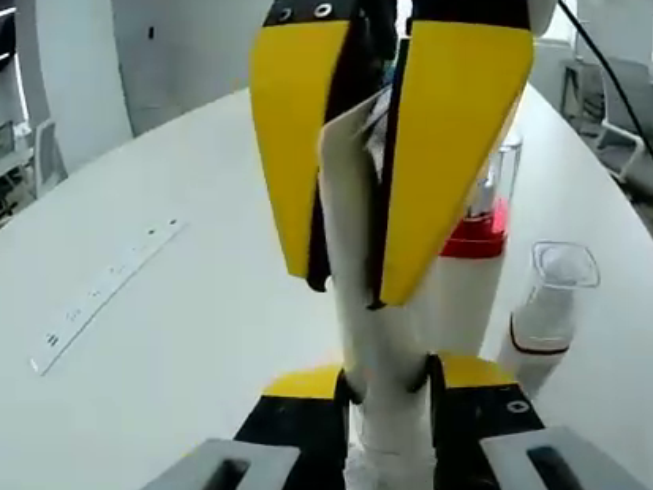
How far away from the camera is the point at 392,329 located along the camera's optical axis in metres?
0.08

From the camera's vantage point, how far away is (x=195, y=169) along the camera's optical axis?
580mm

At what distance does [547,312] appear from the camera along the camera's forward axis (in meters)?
0.11

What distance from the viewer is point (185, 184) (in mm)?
527

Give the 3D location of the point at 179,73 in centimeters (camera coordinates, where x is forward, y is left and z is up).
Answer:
(264.6, 145.9, 153.6)

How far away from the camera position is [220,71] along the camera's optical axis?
252.2 cm

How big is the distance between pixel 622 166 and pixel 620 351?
1519 mm

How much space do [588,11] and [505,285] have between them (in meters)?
2.44

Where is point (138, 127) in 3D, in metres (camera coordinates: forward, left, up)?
(3.155, 2.162, 1.210)

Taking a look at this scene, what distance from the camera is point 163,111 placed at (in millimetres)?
2936

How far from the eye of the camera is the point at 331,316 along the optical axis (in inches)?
10.53

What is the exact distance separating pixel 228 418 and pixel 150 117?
143.73 inches

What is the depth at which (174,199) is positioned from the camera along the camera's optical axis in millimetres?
486

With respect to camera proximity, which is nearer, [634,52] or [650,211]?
[650,211]

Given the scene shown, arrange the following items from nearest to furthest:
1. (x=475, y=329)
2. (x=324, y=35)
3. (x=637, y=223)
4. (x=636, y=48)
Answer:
(x=324, y=35)
(x=475, y=329)
(x=637, y=223)
(x=636, y=48)

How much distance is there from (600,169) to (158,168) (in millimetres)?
815

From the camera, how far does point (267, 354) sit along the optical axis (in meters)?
0.24

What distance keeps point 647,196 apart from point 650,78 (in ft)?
2.29

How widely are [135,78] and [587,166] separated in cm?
382.4

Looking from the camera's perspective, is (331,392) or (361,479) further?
(361,479)

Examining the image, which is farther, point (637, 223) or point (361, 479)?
point (637, 223)

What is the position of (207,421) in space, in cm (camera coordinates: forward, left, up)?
(20.1, 8.6, -12.4)

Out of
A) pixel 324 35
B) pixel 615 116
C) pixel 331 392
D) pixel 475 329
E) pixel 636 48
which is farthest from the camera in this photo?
pixel 636 48
